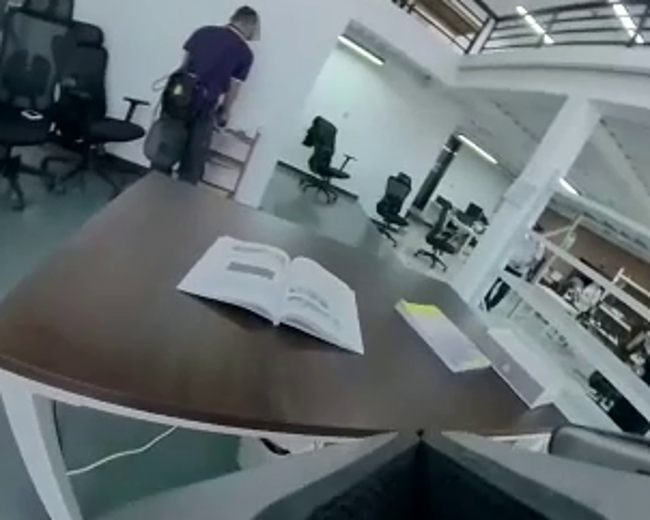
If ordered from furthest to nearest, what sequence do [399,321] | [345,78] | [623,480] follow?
[345,78] > [399,321] > [623,480]

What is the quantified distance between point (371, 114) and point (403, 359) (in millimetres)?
5131

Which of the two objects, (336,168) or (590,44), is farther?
(336,168)

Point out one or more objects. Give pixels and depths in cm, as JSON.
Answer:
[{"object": "open book", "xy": [274, 286], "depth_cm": 67.3}]

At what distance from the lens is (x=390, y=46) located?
394.4 centimetres

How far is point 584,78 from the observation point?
2.13 metres

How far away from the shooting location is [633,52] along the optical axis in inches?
64.01

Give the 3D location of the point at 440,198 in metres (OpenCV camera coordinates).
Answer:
(2.047, -1.143, 5.586)

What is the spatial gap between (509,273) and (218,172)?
2.71 meters

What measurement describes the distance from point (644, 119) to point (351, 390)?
9.831 feet

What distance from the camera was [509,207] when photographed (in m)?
2.52

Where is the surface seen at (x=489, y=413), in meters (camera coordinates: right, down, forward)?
(0.346, 0.342, 0.602)

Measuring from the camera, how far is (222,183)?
2.85 meters

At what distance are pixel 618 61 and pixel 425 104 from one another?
357.7 centimetres

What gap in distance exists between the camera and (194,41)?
1935 mm

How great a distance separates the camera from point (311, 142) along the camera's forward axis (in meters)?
4.88

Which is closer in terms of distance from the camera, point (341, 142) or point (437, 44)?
point (437, 44)

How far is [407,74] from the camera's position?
189.48 inches
